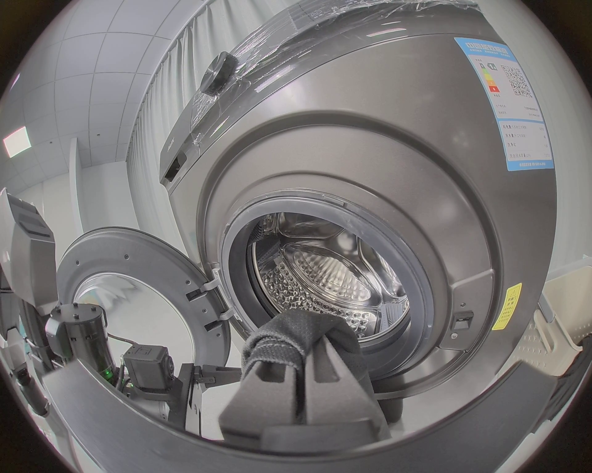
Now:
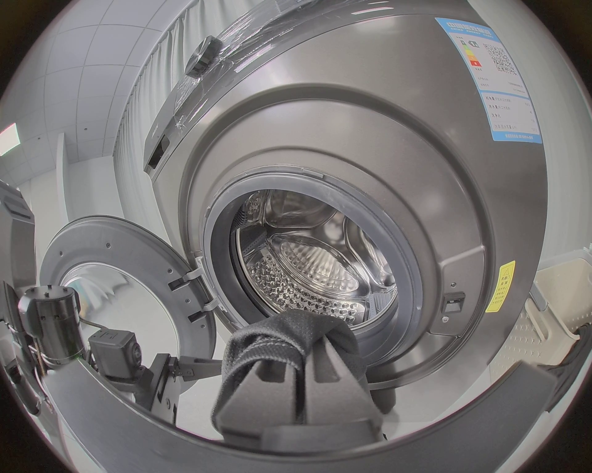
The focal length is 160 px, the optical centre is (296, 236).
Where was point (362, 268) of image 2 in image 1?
[374, 277]
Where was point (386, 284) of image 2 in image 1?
[398, 294]
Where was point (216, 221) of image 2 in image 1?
[235, 237]
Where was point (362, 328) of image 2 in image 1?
[374, 339]
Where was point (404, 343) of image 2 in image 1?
[415, 356]
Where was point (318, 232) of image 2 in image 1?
[331, 243]
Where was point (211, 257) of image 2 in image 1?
[229, 269]
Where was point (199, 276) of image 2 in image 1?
[216, 287]
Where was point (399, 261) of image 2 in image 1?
[413, 284]
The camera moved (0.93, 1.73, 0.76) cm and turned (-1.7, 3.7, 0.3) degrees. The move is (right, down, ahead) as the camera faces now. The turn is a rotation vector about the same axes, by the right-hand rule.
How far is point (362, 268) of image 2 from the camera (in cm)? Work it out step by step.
Match in image 1: (374, 277)
Lens distortion: too large to triangulate
Depth ≈ 45.2 cm
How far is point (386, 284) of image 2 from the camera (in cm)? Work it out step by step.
Match in image 1: (398, 294)
Lens distortion: too large to triangulate
Depth ≈ 43.5 cm
